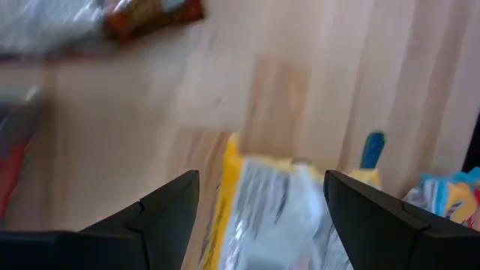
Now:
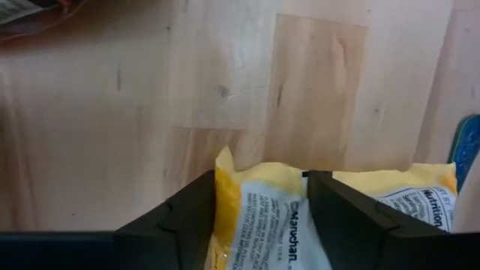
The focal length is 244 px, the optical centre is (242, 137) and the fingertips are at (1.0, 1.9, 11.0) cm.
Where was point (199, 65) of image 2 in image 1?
[204, 84]
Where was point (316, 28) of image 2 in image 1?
[280, 66]
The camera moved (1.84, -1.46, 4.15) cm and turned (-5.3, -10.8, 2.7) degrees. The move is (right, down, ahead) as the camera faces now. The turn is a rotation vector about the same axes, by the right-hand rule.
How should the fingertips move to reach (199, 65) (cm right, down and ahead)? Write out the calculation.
Same point in image 1: (204, 84)
Lens distortion: small
Without the rotation = (204, 84) rotated by (5.3, 10.8, -2.7) degrees = (247, 61)
Parallax in x = 247 - 199 = 48 px
Pixels from centre = 247 - 242 = 5 px
Depth = (focal length · move right - pixels from centre · move ahead) / parallax = (244 · 1.84 - 5 · 4.15) / 48 = (448.96 - 20.75) / 48 = 428.21 / 48 = 8.9 cm
Right of the camera = (x - centre x) · depth / focal length = (199 - 242) · 8.9 / 244 = -1.6 cm
Down from the camera = (y - centre y) · depth / focal length = (65 - 137) · 8.9 / 244 = -2.6 cm
Offset = (right, down, depth) - fingertips = (-1.6, -2.6, 8.9) - (1.0, 1.9, 11.0) = (-2.6, -4.5, -2.1) cm
Between the fingers? no
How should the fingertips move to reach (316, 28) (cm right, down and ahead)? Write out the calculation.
Same point in image 1: (280, 66)
Lens distortion: small, but the parallax is too slight for a reliable depth
Depth ≈ 9.7 cm
Right of the camera = (x - centre x) · depth / focal length = (316 - 242) · 9.7 / 244 = 2.9 cm
Down from the camera = (y - centre y) · depth / focal length = (28 - 137) · 9.7 / 244 = -4.3 cm
Offset = (right, down, depth) - fingertips = (2.9, -4.3, 9.7) - (1.0, 1.9, 11.0) = (1.9, -6.2, -1.3) cm
Between the fingers? no
